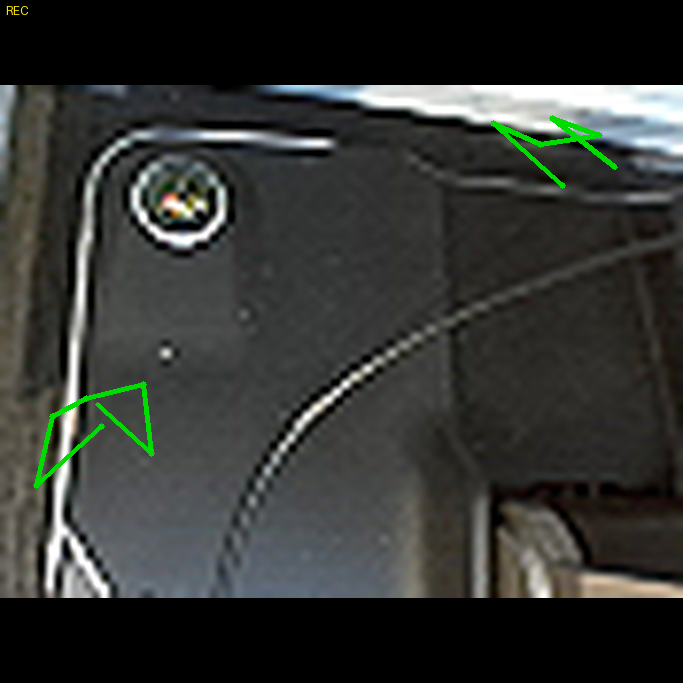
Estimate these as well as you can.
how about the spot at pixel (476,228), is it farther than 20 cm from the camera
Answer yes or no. Yes
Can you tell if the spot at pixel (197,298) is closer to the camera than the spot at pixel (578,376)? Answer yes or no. Yes
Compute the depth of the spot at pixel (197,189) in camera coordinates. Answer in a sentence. The spot at pixel (197,189) sits 42.9 cm from the camera.
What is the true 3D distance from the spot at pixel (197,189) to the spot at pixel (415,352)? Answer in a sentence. The spot at pixel (197,189) and the spot at pixel (415,352) sit about 16.4 cm from each other.
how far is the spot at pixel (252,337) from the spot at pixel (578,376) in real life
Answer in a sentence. The real-world distance between the spot at pixel (578,376) and the spot at pixel (252,337) is approximately 23.8 cm.
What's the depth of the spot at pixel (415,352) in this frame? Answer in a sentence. The estimated depth of the spot at pixel (415,352) from the camera is 44.0 cm.
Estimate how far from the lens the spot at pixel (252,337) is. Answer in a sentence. Seen from the camera, the spot at pixel (252,337) lies at a depth of 42.0 cm.
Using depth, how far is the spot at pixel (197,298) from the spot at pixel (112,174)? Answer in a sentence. Going straight from the spot at pixel (197,298) to the spot at pixel (112,174) covers 8.9 cm.
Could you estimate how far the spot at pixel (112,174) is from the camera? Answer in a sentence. The depth at the spot at pixel (112,174) is 43.0 cm.
